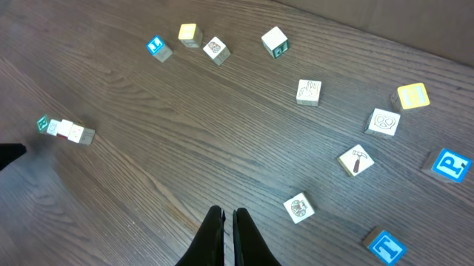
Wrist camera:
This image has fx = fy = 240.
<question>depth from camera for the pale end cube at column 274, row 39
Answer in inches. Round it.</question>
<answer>14 in.</answer>
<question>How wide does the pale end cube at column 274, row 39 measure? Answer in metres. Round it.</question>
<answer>0.03 m.</answer>
